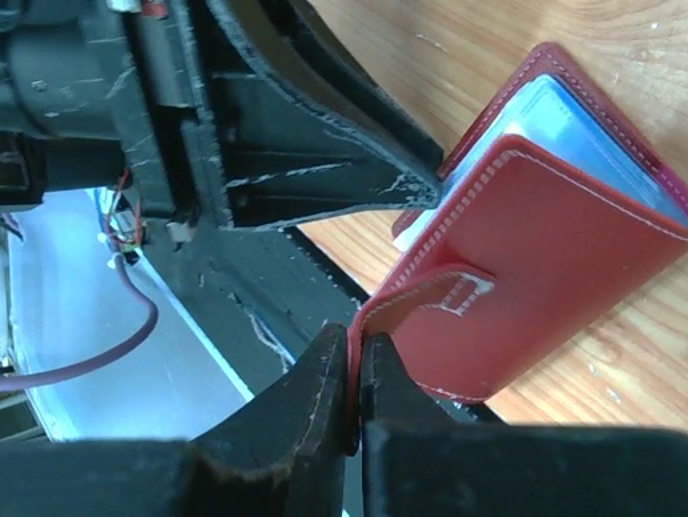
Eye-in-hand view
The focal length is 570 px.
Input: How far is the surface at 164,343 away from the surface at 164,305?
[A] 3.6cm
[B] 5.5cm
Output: [A]
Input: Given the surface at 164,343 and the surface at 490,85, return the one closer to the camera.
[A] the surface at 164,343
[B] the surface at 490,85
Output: [B]
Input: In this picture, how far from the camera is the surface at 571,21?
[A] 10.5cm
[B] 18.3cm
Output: [B]
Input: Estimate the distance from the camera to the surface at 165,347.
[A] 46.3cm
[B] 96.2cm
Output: [A]
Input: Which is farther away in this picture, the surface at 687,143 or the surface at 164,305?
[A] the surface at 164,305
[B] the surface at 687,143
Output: [A]
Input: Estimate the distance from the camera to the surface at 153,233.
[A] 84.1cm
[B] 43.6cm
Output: [B]
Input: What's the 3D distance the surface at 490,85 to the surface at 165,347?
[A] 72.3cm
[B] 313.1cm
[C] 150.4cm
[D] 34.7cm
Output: [D]
